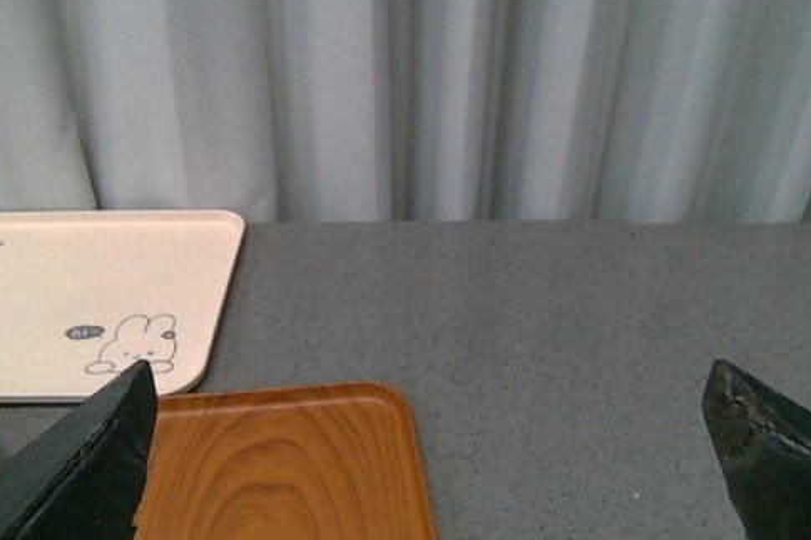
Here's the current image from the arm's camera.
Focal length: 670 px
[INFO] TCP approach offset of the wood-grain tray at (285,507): 7.5 inches
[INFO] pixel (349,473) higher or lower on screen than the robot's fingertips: Lower
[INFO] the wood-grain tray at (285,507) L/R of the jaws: Left
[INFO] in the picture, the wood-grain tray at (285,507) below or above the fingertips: Below
